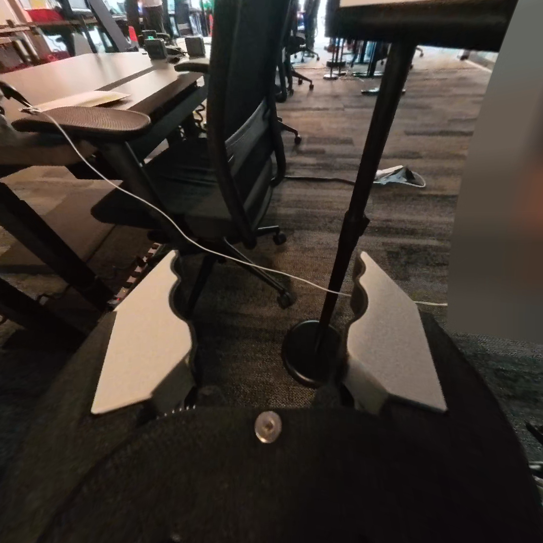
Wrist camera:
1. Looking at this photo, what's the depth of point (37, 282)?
1.1 m
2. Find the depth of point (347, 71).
4.0 m
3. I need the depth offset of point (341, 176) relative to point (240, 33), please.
1.3 m
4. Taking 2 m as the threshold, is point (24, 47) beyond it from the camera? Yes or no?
Yes
